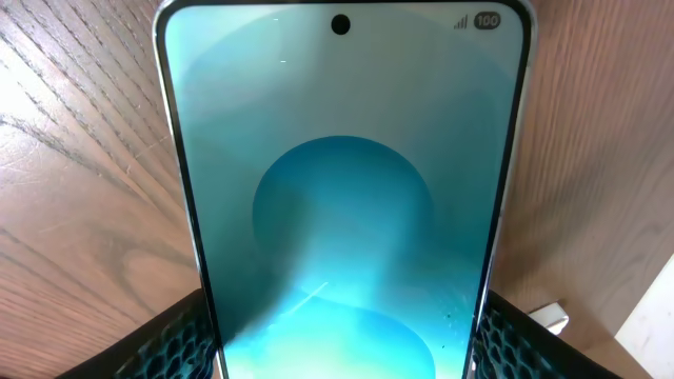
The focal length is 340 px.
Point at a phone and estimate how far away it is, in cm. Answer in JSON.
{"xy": [342, 101], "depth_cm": 6.7}
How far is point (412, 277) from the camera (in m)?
0.082
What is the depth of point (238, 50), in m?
0.064
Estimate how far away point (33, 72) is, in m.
0.142
